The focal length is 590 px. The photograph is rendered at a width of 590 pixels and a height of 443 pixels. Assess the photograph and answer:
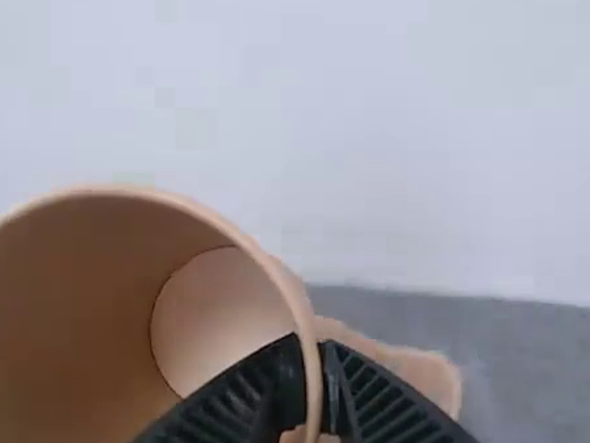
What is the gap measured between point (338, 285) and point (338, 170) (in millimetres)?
105

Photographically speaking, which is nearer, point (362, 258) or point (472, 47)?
point (472, 47)

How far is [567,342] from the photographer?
19.83 inches

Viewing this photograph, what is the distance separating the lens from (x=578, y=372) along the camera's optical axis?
478mm

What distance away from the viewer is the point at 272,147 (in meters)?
0.504

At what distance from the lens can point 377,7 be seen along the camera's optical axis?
437 millimetres

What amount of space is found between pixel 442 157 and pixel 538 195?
0.101 m

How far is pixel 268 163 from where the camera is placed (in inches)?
20.24

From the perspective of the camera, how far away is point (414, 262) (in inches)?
22.37

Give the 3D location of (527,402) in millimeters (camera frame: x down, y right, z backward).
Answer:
(143, 183, -449)

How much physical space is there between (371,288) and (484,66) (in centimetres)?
21.5

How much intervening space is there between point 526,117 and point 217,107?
0.253m

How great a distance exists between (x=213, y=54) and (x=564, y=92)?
11.02 inches

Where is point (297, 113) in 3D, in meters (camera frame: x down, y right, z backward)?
(-0.088, 0.002, -0.486)

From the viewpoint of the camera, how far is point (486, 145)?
495 millimetres

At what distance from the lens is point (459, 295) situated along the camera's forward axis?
1.770 feet

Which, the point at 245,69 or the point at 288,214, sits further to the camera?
the point at 288,214

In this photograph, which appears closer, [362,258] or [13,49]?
[13,49]

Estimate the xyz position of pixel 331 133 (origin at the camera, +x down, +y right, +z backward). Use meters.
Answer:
(-0.073, 0.031, -0.495)

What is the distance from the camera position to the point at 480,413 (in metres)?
0.439

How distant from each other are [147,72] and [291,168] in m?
0.135
